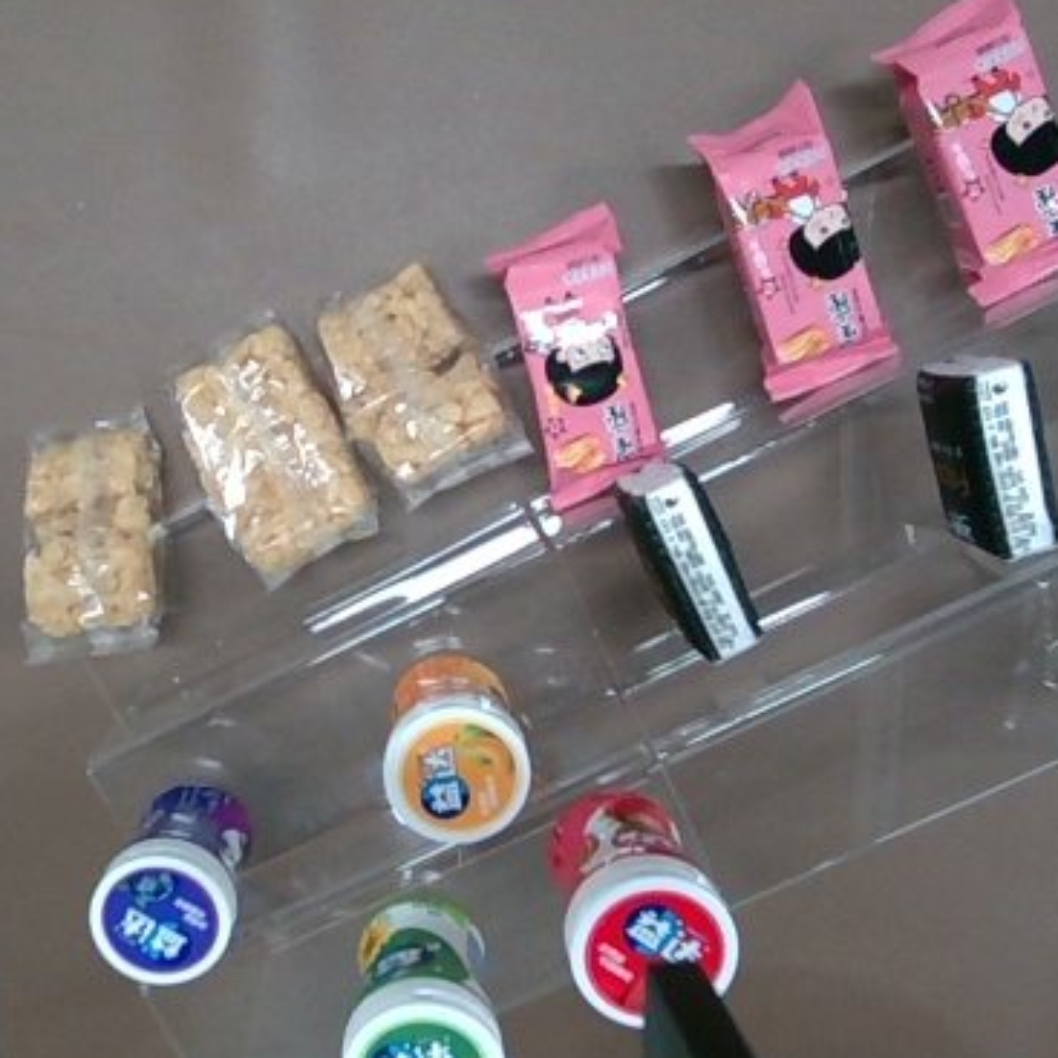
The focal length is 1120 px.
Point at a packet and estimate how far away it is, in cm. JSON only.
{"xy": [779, 188], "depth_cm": 47.3}
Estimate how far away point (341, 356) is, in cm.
52.2
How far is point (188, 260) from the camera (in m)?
0.544
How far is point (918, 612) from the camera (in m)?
0.570
